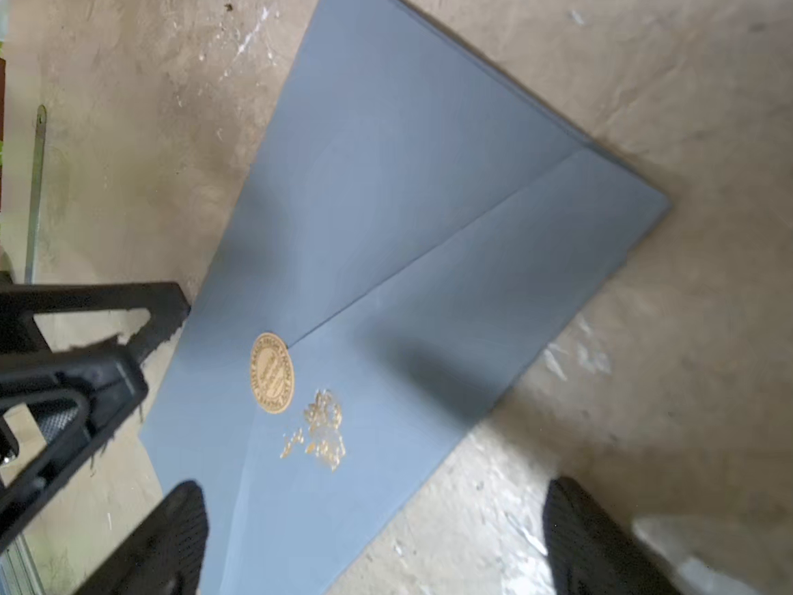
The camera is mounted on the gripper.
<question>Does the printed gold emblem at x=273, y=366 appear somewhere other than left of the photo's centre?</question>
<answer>No</answer>
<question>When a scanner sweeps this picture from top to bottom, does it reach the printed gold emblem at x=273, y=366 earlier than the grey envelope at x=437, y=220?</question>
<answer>No</answer>
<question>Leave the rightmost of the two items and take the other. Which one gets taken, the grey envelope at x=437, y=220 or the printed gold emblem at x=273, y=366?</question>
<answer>The printed gold emblem</answer>
